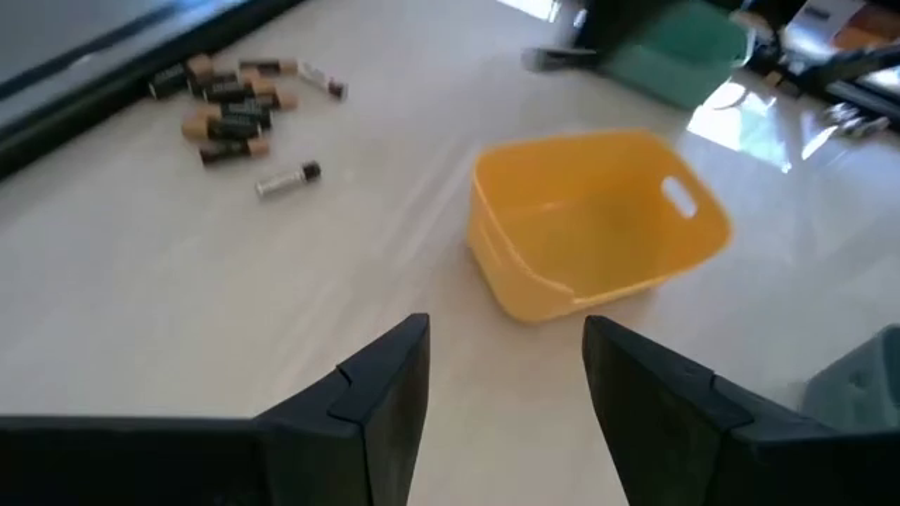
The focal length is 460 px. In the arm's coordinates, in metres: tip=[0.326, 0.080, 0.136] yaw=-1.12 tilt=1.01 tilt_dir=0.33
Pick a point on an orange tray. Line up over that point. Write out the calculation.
Orange tray: pixel (598, 241)
Where the gripper would land: (421, 471)
Gap right in the image: about 0.115 m
Gap up in the image: about 0.150 m
Image right, in the arm's axes = (cos(yaw), sin(yaw)) = (cos(-1.12), sin(-1.12)) = (0.436, -0.900)
Image up, in the arm's axes = (-sin(yaw), cos(yaw)) = (0.900, 0.436)
Move = gap right * image right + gap up * image up = 0.115 * (0.436, -0.900) + 0.150 * (0.900, 0.436) = (0.185, -0.038) m
New position = tip + move = (0.326, 0.080) + (0.185, -0.038) = (0.511, 0.042) m
Length of the move = sqrt(0.185^2 + (-0.038)^2) = 0.189 m
Already lined up (within 0.02 m)? 0.189 >= 0.02, so no
